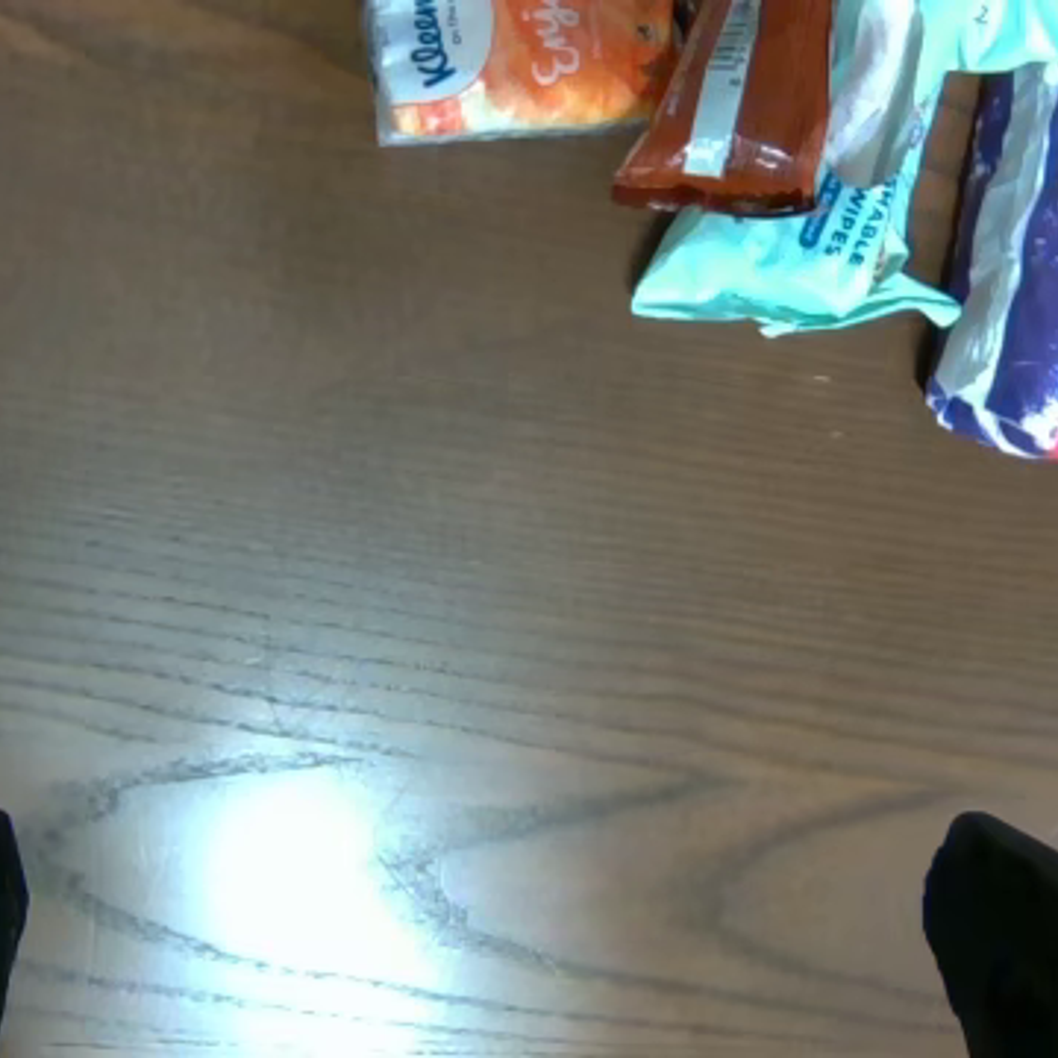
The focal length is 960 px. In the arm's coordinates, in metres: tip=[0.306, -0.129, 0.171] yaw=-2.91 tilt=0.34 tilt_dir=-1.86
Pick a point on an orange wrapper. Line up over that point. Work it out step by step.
Orange wrapper: pixel (498, 69)
Spot straight below the gripper: (356, 544)
Error right in the picture ≈ 0.032 m
Error up in the picture ≈ 0.119 m
Picture right, in the arm's axes = (cos(yaw), sin(yaw)) = (cos(-2.91), sin(-2.91)) = (-0.973, -0.230)
Picture up, in the arm's axes = (-sin(yaw), cos(yaw)) = (0.230, -0.973)
Move = error right × picture right + error up × picture up = 0.032 × (-0.973, -0.230) + 0.119 × (0.230, -0.973) = (-0.004, -0.123) m
Goal = tip + move = (0.306, -0.129) + (-0.004, -0.123) = (0.302, -0.252) m
Length of the move = √((-0.004)² + (-0.123)²) = 0.123 m
Already lined up (within 0.02 m)? 0.123 ≥ 0.02, so no
